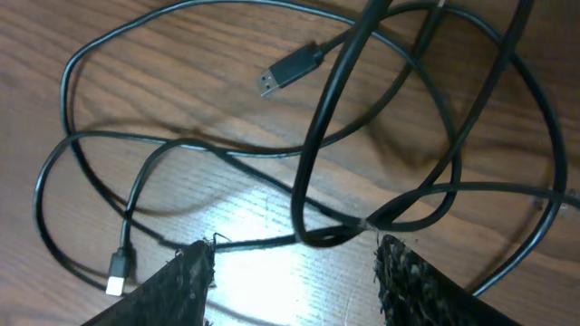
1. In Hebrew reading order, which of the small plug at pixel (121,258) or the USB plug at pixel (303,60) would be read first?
The USB plug
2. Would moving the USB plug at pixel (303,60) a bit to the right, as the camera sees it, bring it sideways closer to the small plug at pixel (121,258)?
No
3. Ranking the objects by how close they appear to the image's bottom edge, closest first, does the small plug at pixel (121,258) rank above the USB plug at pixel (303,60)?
Yes
